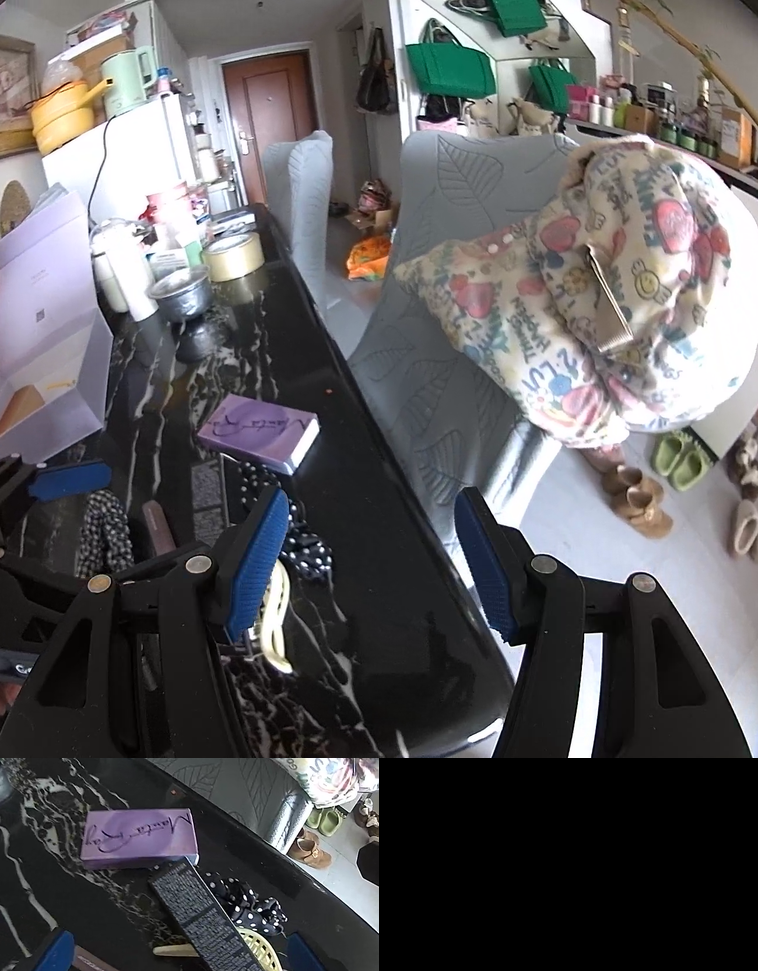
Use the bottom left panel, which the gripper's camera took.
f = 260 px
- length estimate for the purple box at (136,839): 9.0 centimeters.
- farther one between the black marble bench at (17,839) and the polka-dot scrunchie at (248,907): The black marble bench.
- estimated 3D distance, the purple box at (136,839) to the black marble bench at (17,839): 11.9 centimeters.
